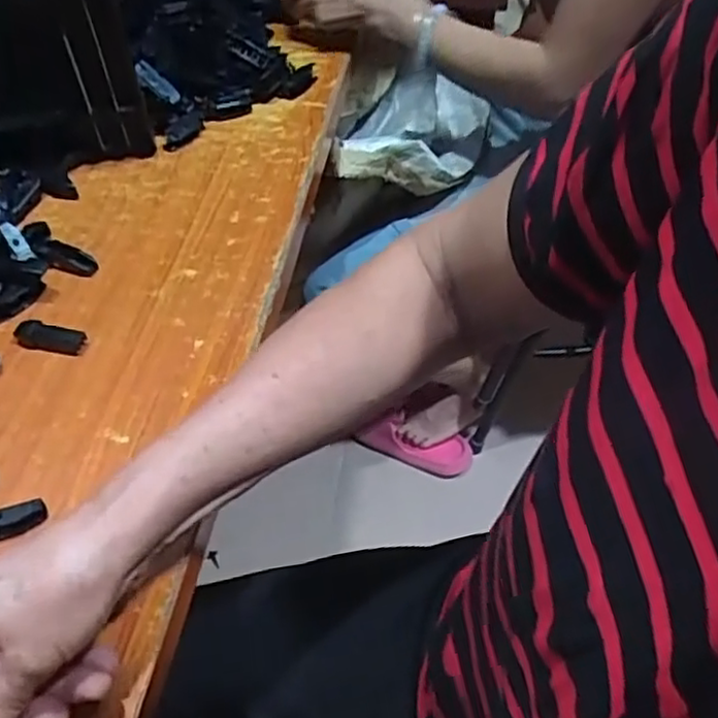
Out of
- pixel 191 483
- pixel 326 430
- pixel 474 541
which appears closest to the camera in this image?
pixel 191 483

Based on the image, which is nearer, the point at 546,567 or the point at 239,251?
the point at 546,567

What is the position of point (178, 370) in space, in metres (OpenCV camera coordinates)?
(-0.127, 0.009, 0.496)

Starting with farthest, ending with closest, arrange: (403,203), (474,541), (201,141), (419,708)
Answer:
1. (403,203)
2. (201,141)
3. (474,541)
4. (419,708)

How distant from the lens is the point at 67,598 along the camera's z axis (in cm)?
30.9

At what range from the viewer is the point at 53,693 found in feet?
1.095

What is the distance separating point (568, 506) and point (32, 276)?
441 mm

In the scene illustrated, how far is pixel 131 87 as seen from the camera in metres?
0.650

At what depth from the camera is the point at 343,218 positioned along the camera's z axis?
826 mm

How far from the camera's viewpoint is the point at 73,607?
1.016 feet

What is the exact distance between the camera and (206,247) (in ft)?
1.882

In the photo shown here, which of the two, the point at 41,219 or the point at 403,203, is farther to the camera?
the point at 403,203

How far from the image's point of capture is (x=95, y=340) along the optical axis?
51.4 centimetres

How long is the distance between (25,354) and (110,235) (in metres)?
0.136

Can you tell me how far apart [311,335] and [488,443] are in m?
0.807

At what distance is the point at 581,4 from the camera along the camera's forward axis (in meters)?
0.633

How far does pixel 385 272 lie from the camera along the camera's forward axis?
15.13 inches

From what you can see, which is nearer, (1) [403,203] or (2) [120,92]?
(2) [120,92]

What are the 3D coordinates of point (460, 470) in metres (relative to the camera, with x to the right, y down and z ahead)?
(0.161, 0.177, 1.107)

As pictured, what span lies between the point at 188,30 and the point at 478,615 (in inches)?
24.76

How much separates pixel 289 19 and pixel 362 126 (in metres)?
0.222

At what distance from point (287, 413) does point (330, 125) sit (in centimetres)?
43.7

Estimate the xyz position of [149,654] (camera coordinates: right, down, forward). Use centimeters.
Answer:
(-11.1, 15.6, 36.9)
